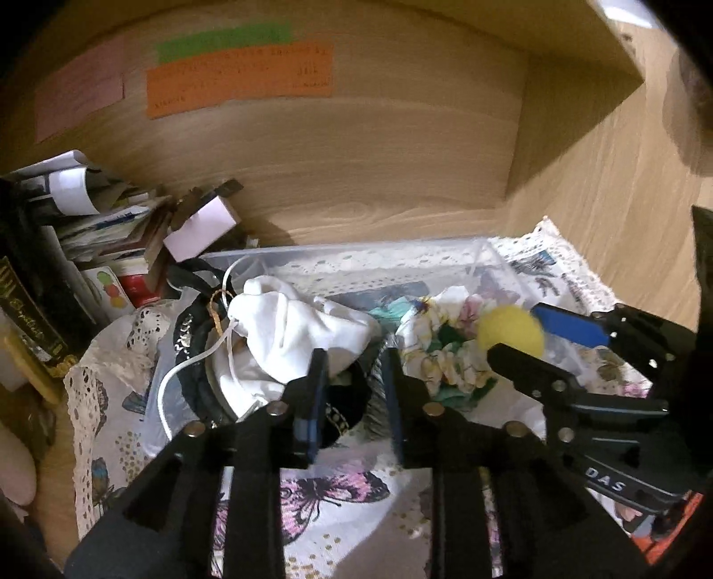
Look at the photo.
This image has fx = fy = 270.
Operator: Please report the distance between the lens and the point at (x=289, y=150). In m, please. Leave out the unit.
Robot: 0.278
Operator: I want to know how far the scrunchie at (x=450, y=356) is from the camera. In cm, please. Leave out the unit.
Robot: 16.8
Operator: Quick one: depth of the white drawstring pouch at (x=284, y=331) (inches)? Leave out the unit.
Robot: 5.1
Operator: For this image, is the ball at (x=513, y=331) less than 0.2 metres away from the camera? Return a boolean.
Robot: True
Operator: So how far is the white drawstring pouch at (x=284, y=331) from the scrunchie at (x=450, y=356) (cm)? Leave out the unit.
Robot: 10.6
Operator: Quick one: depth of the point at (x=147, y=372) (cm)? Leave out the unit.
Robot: 16.7
